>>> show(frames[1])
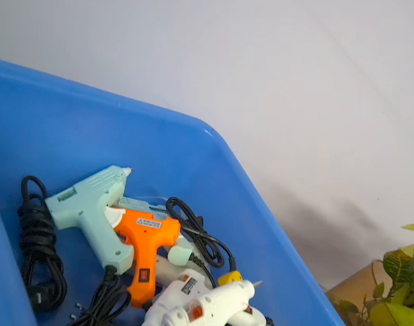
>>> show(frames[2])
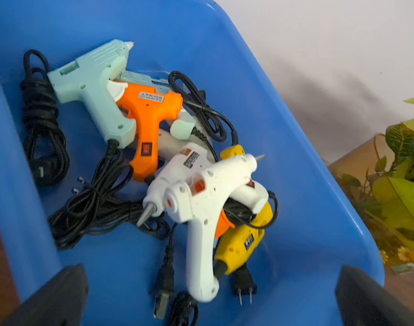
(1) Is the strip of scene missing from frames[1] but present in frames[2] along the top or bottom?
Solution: Bottom.
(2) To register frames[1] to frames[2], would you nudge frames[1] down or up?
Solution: Up.
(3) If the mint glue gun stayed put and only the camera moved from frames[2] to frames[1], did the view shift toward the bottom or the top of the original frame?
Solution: The top.
